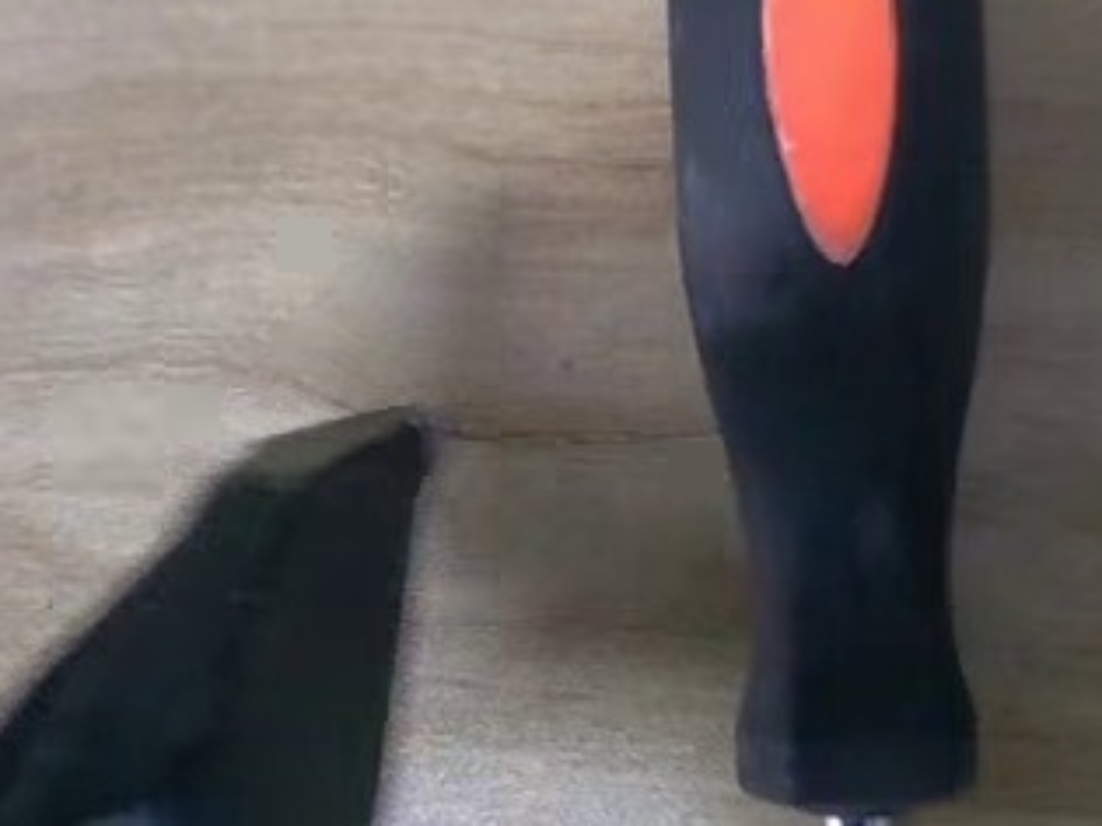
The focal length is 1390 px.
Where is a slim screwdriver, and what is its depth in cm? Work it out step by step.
Pixel: (830, 103)
Opposite edges: (710, 388), (972, 379)
Apparent size = sqrt((972 - 710)^2 + (388 - 379)^2) = 262 px
Physical size: about 2.1 cm
Distance = focal length * physical size / apparent size = 1390 * 2.1 / 262 = 11.1 cm
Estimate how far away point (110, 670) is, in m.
0.07
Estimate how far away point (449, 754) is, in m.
0.12
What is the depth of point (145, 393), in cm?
12.5
